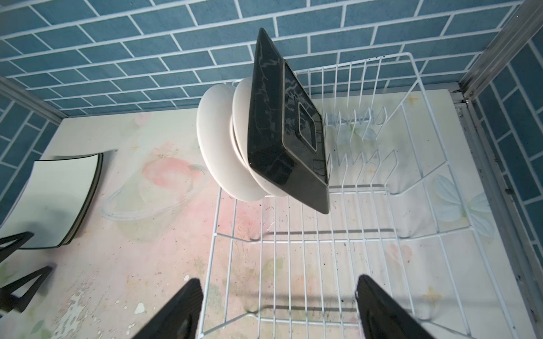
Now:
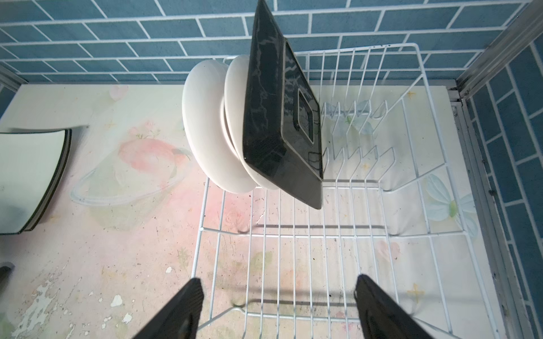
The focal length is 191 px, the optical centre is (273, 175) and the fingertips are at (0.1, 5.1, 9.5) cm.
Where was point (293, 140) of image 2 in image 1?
[295, 148]
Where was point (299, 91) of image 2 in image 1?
[300, 105]
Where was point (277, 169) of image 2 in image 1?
[283, 176]
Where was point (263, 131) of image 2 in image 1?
[266, 142]
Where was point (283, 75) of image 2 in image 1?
[283, 92]
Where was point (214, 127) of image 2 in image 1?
[225, 143]
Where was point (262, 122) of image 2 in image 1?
[266, 134]
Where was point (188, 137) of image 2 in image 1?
[202, 152]
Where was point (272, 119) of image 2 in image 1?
[274, 131]
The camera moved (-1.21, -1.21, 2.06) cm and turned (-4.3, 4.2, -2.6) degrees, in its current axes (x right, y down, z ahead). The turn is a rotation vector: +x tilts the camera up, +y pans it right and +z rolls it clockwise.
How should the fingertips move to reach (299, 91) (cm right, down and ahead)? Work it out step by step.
In image 1: (300, 105)
Lens distortion: small
Corrected for the turn = (300, 105) rotated by (4.3, -4.2, 2.6) degrees = (290, 90)
Shift in x = 290 - 299 = -9 px, too small to triangulate
Depth ≈ 26.8 cm
Right of the camera ≈ 3.6 cm
Down from the camera ≈ -11.0 cm
From the fingertips = (right, down, depth) - fingertips = (3.6, -11.0, 26.8) - (0.1, 5.1, 9.5) = (3.5, -16.1, 17.3) cm
Between the fingers? no
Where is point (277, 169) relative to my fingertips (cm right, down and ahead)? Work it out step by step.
In image 1: (283, 176)
Lens distortion: small
Corrected for the turn = (283, 176) rotated by (4.3, -4.2, 2.6) degrees = (269, 162)
Shift in x = 269 - 277 = -8 px, too small to triangulate
Depth ≈ 20.4 cm
Right of the camera = (x - centre x) * depth / focal length = (277 - 273) * 20.4 / 191 = 0.4 cm
Down from the camera = (y - centre y) * depth / focal length = (169 - 175) * 20.4 / 191 = -0.6 cm
From the fingertips = (right, down, depth) - fingertips = (0.4, -0.6, 20.4) - (0.1, 5.1, 9.5) = (0.3, -5.7, 10.9) cm
Between the fingers? no
